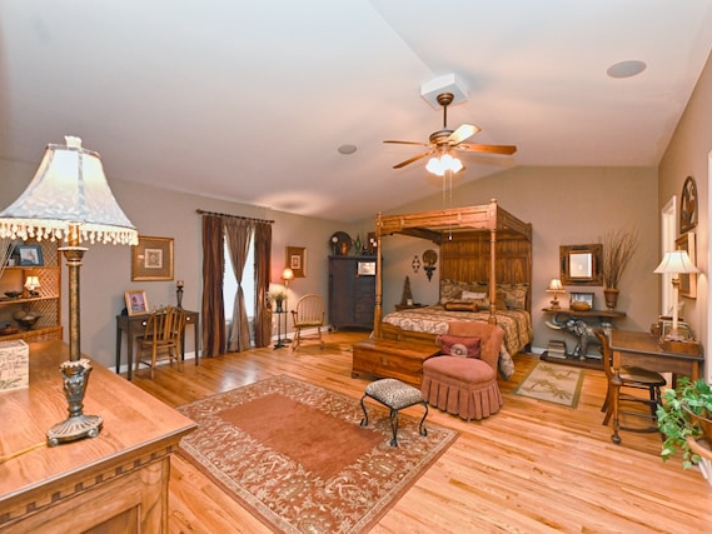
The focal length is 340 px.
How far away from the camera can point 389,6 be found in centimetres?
231

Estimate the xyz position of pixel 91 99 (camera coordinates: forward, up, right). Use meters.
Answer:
(2.94, 1.40, -2.20)

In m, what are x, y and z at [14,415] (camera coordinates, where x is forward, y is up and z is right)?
(1.20, -0.50, -1.15)

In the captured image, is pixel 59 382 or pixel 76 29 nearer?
pixel 59 382

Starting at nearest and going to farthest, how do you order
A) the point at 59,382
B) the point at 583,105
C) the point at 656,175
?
the point at 59,382 < the point at 583,105 < the point at 656,175

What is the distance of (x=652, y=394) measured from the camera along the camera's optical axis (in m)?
3.00

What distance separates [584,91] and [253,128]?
3.23 m

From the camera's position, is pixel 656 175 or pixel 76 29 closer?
pixel 76 29

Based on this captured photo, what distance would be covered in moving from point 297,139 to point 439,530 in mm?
3863

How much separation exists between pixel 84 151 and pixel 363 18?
7.10 feet

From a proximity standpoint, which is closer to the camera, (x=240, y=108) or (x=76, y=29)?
(x=76, y=29)

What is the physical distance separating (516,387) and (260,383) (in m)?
3.08

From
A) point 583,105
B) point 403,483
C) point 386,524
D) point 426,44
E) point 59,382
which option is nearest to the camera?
point 59,382

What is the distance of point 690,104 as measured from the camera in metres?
2.81

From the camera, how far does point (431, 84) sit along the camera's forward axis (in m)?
3.17

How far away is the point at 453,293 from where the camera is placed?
6217 millimetres

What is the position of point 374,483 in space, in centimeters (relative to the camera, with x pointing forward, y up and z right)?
(222, -143, 13)

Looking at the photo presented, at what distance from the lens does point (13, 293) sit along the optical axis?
12.2ft

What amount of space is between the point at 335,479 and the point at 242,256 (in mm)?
4220

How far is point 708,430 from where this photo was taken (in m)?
1.06

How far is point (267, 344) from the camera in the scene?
602cm

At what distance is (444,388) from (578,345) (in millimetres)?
3200

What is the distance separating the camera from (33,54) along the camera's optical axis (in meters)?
2.47
